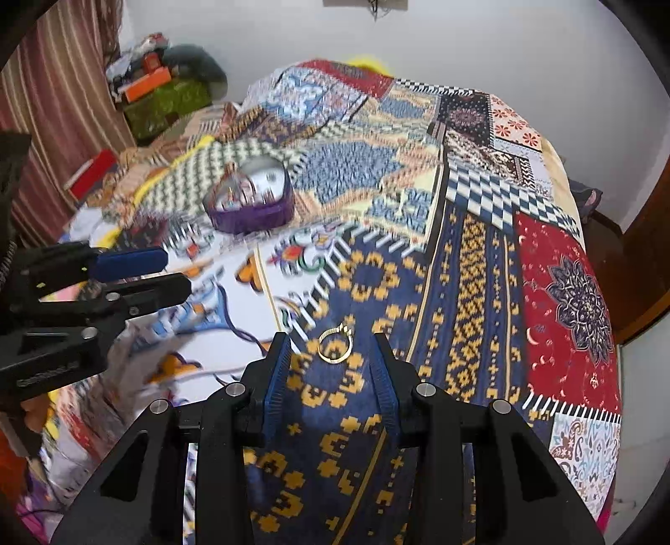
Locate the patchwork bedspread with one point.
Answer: (469, 268)
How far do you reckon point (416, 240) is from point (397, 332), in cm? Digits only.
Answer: 8.1
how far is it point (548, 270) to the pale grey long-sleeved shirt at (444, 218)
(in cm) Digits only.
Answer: Not in the image
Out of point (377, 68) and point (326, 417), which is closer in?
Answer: point (326, 417)
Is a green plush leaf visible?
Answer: No
